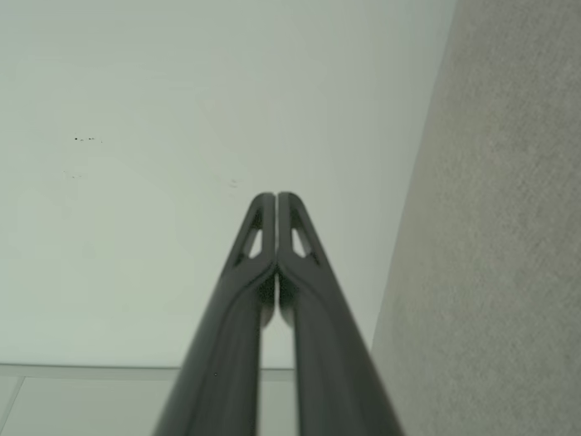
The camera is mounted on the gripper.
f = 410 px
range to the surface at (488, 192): 27cm
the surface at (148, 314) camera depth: 83cm
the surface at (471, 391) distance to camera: 30cm
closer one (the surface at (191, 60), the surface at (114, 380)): the surface at (191, 60)
